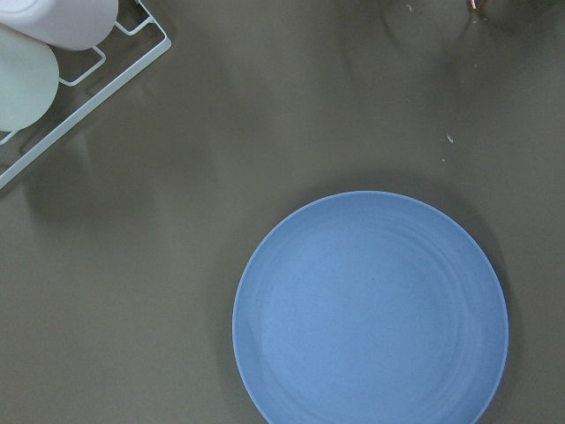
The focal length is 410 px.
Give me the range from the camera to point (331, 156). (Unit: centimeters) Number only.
37.8
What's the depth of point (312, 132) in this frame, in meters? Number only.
0.381
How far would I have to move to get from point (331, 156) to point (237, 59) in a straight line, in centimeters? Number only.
12.9
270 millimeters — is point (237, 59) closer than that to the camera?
No
